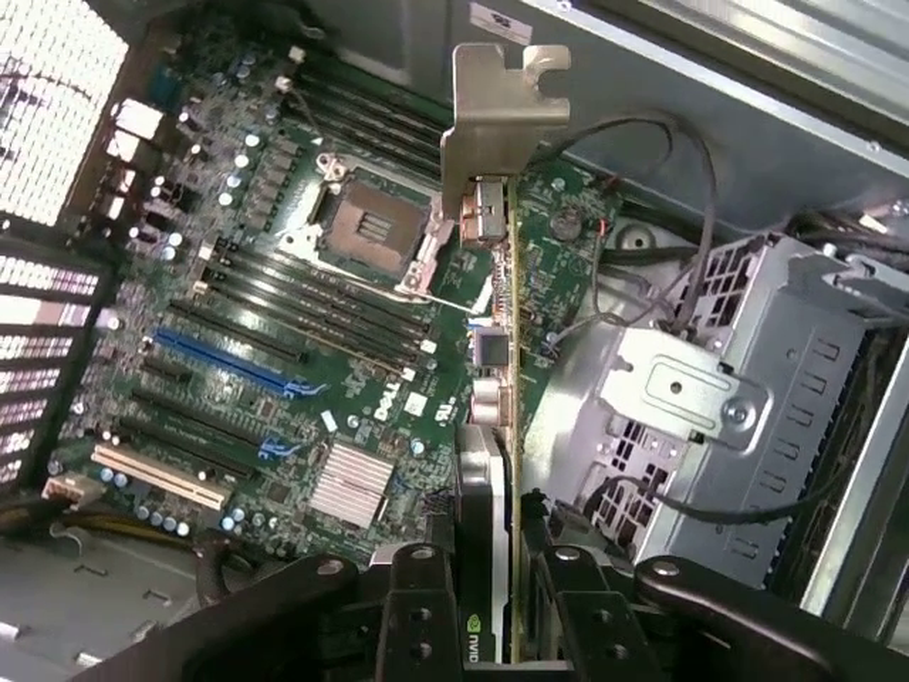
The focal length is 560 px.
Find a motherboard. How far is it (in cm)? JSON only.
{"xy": [294, 347], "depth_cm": 35.6}
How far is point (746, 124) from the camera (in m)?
0.24
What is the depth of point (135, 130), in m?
0.33
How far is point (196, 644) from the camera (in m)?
0.08
